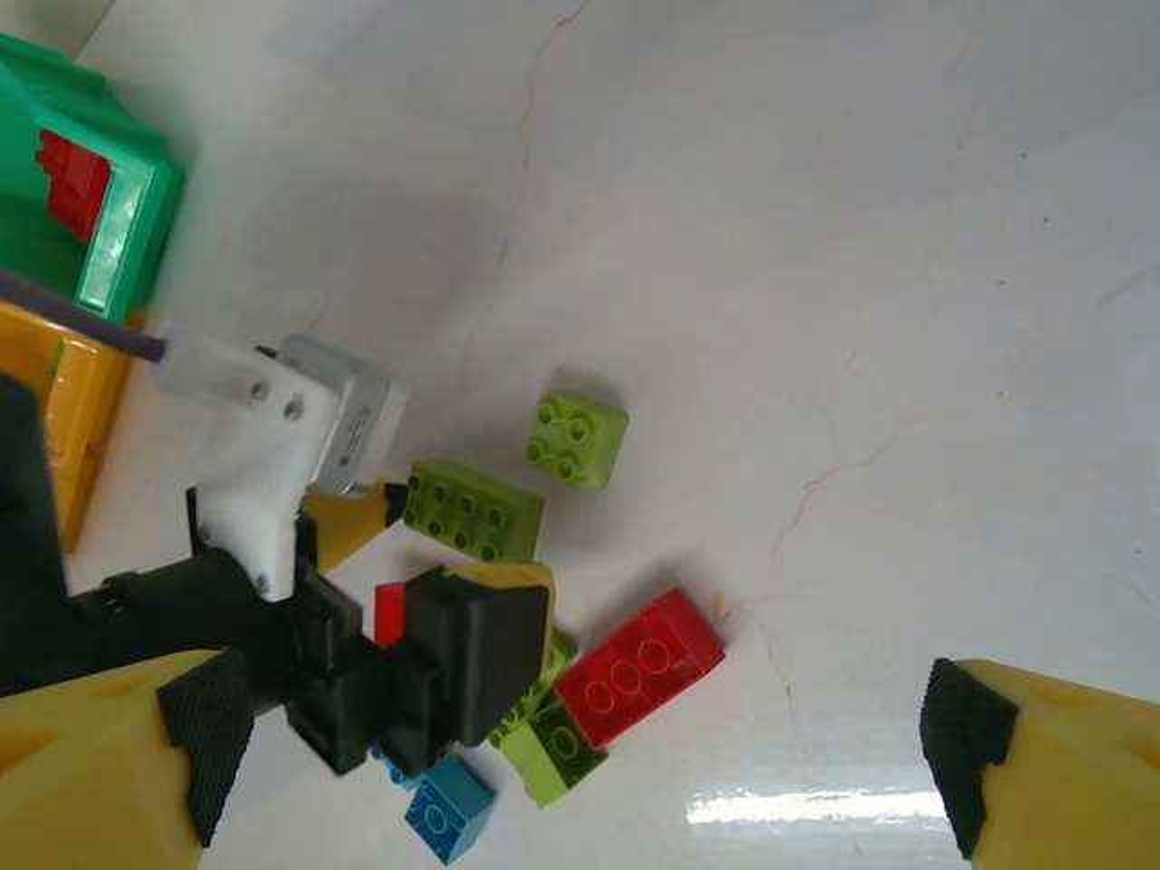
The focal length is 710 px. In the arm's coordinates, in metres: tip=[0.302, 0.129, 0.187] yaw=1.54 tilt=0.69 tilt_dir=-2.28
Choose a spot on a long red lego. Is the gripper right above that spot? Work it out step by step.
Long red lego: at (638, 666)
Where the gripper would land: (864, 511)
Gap right in the image ≈ -0.075 m
Gap up in the image ≈ -0.063 m
Image right, in the arm's axes = (cos(yaw), sin(yaw)) = (cos(1.54), sin(1.54)) = (0.031, 1.000)
Image up, in the arm's axes = (-sin(yaw), cos(yaw)) = (-1.000, 0.031)
Move = gap right × image right + gap up × image up = -0.075 × (0.031, 1.000) + (-0.063) × (-1.000, 0.031) = (0.061, -0.077) m
Target = tip + move = (0.302, 0.129) + (0.061, -0.077) = (0.363, 0.052) m
Distance to move = √(0.061² + (-0.077)²) = 0.098 m
Lined up (within 0.02 m)? 0.098 ≥ 0.02, so no
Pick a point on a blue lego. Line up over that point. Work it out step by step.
Blue lego: at (446, 809)
Where the gripper would land: (864, 511)
Gap right in the image ≈ -0.177 m
Gap up in the image ≈ -0.156 m
Image right, in the arm's axes = (cos(yaw), sin(yaw)) = (cos(1.54), sin(1.54)) = (0.031, 1.000)
Image up, in the arm's axes = (-sin(yaw), cos(yaw)) = (-1.000, 0.031)
Move = gap right × image right + gap up × image up = -0.177 × (0.031, 1.000) + (-0.156) × (-1.000, 0.031) = (0.151, -0.182) m
Target = tip + move = (0.302, 0.129) + (0.151, -0.182) = (0.453, -0.053) m
Distance to move = √(0.151² + (-0.182)²) = 0.236 m
Lined up already (within 0.02 m)? 0.236 ≥ 0.02, so no
